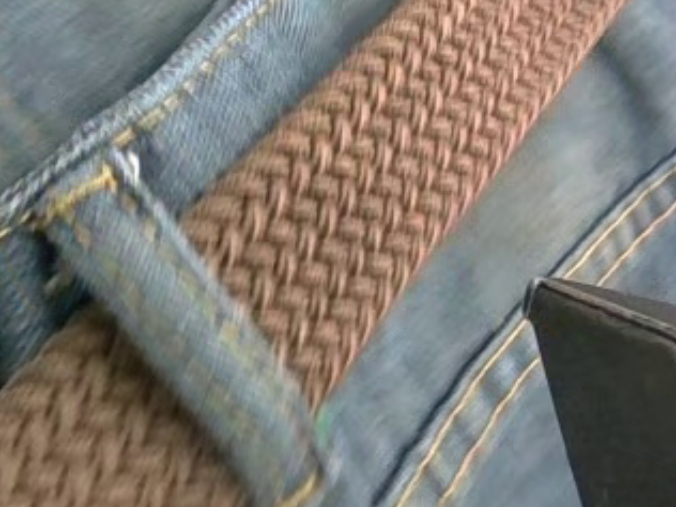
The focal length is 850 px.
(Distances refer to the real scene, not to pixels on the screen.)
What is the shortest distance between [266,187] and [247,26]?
0.027m

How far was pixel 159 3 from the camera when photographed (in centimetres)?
12.7

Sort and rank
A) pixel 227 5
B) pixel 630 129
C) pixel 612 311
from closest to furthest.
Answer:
pixel 612 311, pixel 227 5, pixel 630 129

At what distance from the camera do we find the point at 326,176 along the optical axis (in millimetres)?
115

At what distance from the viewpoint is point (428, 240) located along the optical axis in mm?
125

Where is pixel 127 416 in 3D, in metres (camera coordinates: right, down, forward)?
(-0.023, 0.018, 0.091)

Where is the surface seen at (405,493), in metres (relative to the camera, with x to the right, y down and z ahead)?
(0.010, 0.037, 0.131)

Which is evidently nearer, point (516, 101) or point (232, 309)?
point (232, 309)

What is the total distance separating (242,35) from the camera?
0.399 feet

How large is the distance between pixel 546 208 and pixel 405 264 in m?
0.054

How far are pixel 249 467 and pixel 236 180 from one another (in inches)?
1.46

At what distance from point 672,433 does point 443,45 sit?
0.073 m

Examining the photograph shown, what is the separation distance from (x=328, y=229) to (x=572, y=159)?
7.7 centimetres

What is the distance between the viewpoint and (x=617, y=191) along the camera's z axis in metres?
0.180

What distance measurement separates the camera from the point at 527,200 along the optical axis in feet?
0.534

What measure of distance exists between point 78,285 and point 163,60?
1.75 inches

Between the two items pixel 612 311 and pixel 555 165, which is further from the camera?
pixel 555 165

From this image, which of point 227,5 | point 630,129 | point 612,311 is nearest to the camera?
point 612,311

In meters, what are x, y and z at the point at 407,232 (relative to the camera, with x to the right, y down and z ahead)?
(0.009, -0.003, 0.122)

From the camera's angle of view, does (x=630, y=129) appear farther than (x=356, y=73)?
Yes

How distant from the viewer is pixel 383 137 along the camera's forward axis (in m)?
0.122

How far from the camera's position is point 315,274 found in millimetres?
108

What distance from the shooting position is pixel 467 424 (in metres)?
0.141
